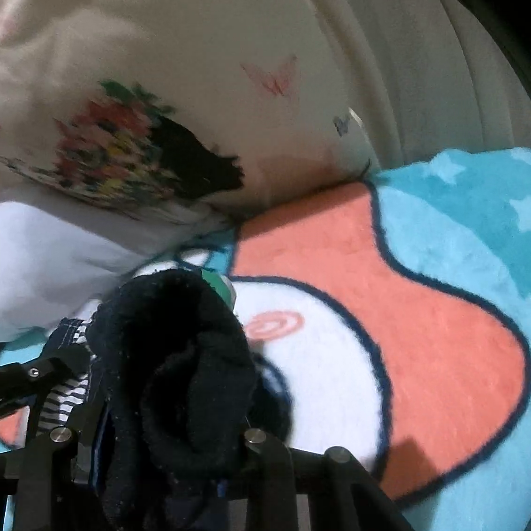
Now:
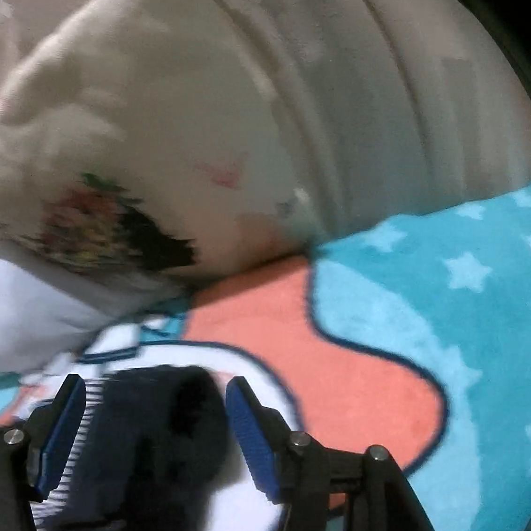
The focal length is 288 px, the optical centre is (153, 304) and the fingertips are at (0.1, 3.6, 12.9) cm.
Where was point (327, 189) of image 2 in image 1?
[378, 113]
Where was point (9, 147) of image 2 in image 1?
[13, 70]
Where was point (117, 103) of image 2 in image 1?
[138, 1]
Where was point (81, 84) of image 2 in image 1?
out of view
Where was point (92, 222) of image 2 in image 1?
[117, 139]
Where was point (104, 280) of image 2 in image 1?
[135, 213]
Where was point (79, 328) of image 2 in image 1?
[110, 269]
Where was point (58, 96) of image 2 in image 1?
[66, 4]
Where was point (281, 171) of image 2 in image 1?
[334, 81]
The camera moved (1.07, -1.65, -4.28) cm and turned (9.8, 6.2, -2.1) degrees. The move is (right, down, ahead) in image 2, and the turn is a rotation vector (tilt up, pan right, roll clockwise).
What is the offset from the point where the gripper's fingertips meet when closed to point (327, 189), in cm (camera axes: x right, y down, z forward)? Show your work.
Same point in image 1: (378, 113)
Lens distortion: too large to triangulate
Depth ~ 24.1 cm
Right of the camera ~ 18.1 cm
Down from the camera ~ -11.9 cm
From the fingertips = (right, down, depth) - fingertips = (18.1, -11.9, 24.1) - (0.1, 3.6, 12.9) = (18.0, -15.5, 11.2) cm
Between the fingers? no
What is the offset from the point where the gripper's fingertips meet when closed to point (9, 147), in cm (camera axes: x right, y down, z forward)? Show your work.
Same point in image 1: (13, 70)
Lens distortion: too large to triangulate
Depth ~ 20.0 cm
Right of the camera ~ -12.6 cm
Down from the camera ~ -13.6 cm
From the fingertips = (right, down, depth) - fingertips = (-12.6, -13.6, 20.0) - (0.1, 3.6, 12.9) = (-12.7, -17.2, 7.1) cm
Between the fingers? no
